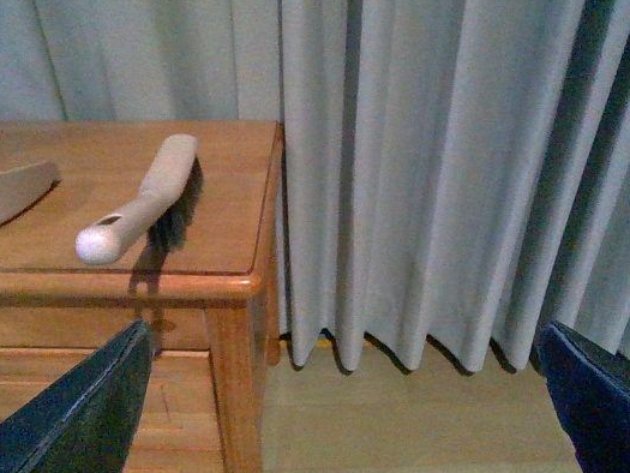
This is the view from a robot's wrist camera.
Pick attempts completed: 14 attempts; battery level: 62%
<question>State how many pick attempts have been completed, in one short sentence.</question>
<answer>14 pick attempts have been completed.</answer>
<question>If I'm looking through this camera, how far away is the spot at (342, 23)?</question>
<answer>I'd estimate 26.1 inches.</answer>
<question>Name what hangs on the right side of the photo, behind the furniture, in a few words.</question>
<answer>A pleated grey curtain</answer>
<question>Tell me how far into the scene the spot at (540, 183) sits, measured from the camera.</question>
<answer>31.5 inches from the camera.</answer>
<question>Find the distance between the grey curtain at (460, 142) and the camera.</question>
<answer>Close to 28.7 inches.</answer>
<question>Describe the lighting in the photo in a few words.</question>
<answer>Dim, soft indoor lighting</answer>
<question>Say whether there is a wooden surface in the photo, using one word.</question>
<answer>Yes</answer>
